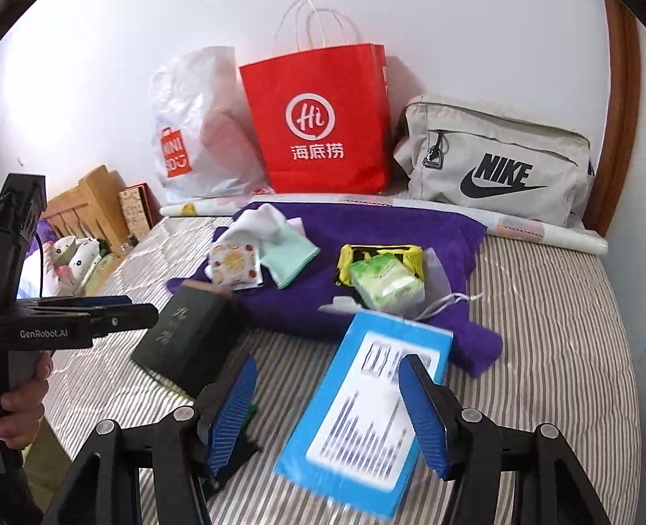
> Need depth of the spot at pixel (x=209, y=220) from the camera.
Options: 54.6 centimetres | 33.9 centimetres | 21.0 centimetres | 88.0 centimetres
54.6 centimetres
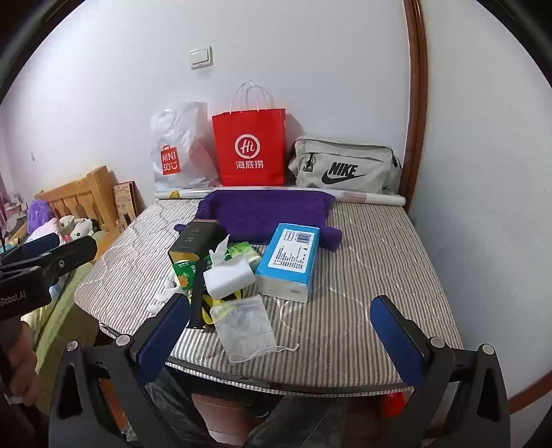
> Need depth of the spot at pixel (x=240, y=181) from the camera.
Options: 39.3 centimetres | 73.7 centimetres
73.7 centimetres
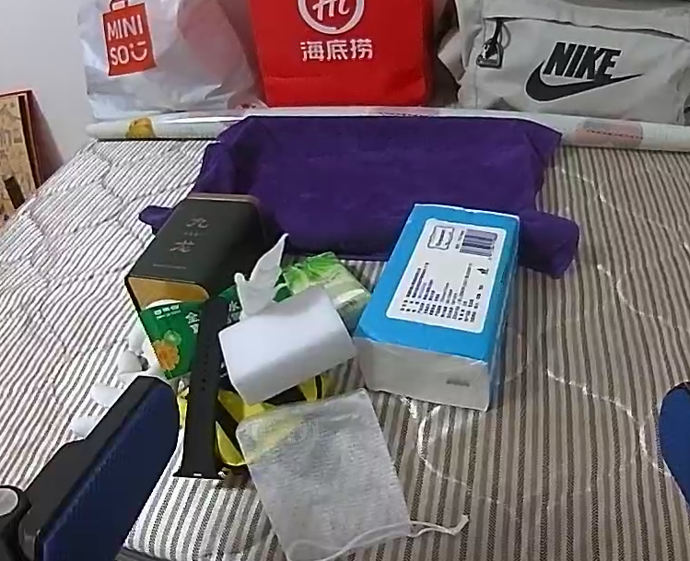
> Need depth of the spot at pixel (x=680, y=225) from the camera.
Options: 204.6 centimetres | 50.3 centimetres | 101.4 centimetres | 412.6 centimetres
50.3 centimetres
